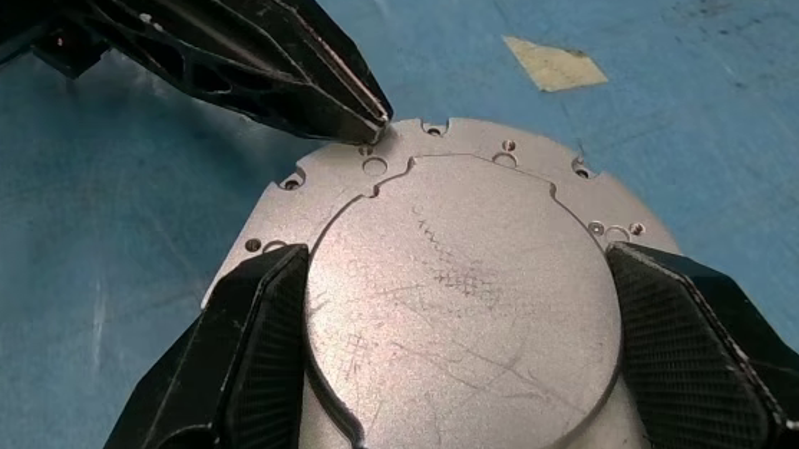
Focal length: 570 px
length (the small pale scrap): 2.9 centimeters
the small pale scrap depth estimate: 18.8 centimeters
